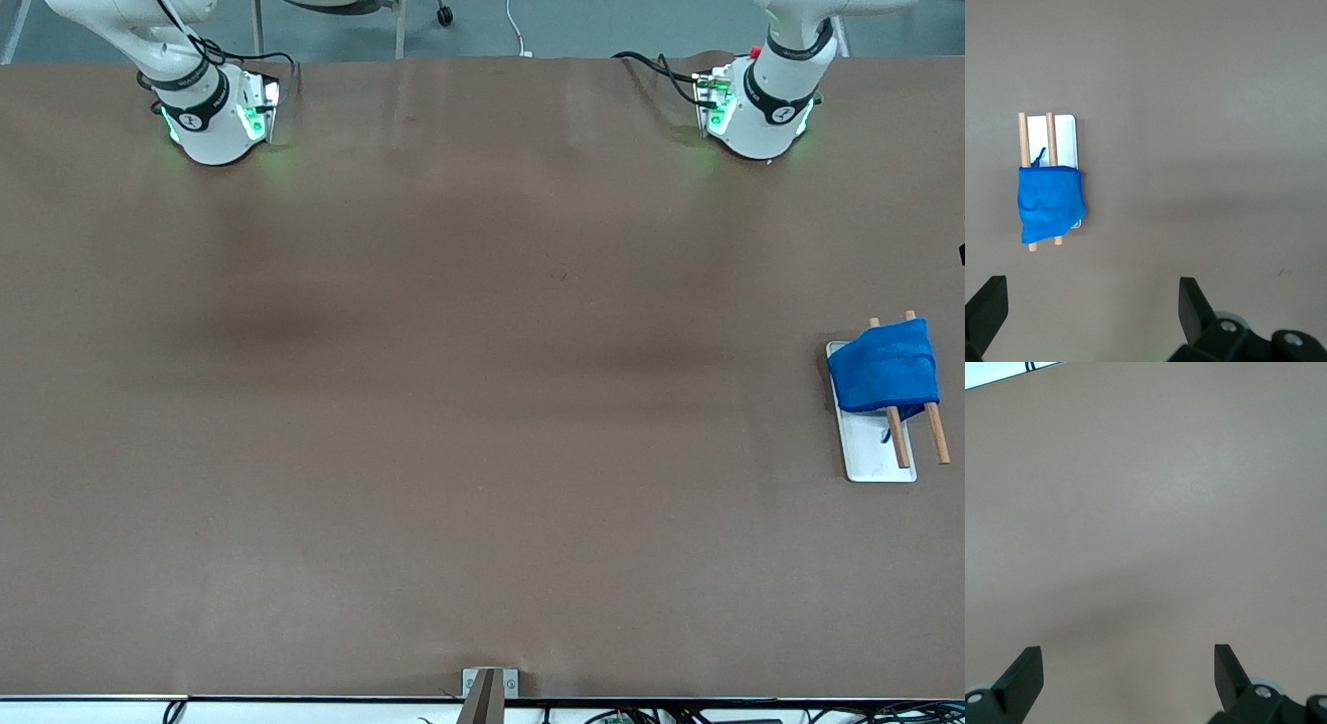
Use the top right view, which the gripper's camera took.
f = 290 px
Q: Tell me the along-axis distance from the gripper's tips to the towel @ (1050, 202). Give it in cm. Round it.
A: approximately 35 centimetres
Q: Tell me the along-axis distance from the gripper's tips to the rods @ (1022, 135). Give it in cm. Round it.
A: approximately 34 centimetres
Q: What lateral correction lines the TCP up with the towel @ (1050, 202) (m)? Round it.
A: left: 0.10 metres
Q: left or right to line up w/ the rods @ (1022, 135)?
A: left
